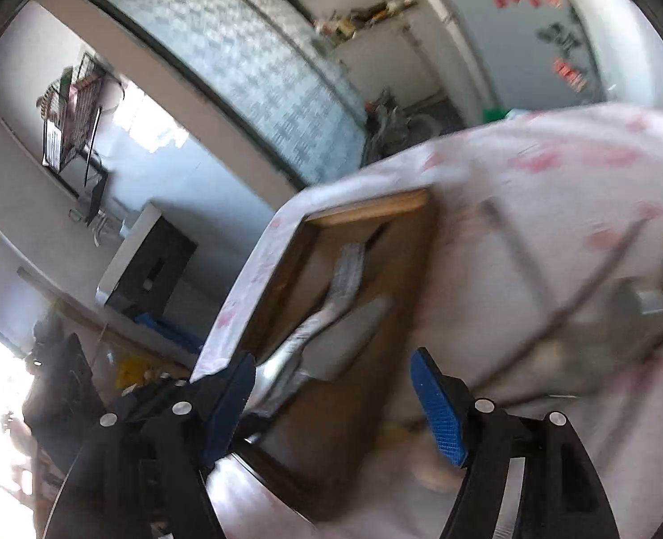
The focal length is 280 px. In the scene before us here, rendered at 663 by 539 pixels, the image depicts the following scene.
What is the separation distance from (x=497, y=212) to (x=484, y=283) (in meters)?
0.069

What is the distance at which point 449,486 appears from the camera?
0.352ft

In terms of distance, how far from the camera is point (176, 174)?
0.674 metres

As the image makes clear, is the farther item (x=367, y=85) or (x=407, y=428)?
(x=367, y=85)

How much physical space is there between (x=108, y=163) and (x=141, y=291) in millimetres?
468

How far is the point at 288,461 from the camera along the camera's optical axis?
0.569 ft

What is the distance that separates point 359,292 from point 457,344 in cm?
9.9

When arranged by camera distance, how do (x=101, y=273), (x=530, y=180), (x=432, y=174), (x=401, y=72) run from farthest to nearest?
(x=401, y=72) → (x=101, y=273) → (x=432, y=174) → (x=530, y=180)

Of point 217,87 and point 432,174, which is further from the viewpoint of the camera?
point 217,87

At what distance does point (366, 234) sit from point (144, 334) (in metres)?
1.201

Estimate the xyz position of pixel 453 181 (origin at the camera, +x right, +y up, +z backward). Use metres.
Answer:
(0.123, 0.089, -0.248)

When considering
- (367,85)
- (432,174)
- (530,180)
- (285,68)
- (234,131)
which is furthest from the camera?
(367,85)

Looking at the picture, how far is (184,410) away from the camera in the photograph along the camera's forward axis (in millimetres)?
66

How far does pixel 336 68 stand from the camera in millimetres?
1571

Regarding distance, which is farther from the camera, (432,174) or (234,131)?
(234,131)

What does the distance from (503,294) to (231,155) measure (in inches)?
28.01

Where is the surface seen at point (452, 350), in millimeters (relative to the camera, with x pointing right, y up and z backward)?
(79, -52, -162)

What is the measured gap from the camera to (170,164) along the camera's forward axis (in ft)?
2.117

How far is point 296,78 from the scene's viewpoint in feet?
3.668

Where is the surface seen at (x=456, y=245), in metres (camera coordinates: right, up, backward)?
(0.102, 0.020, -0.208)

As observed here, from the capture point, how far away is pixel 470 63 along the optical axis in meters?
0.485

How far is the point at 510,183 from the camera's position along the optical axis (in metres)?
0.203

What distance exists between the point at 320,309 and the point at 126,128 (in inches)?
30.73
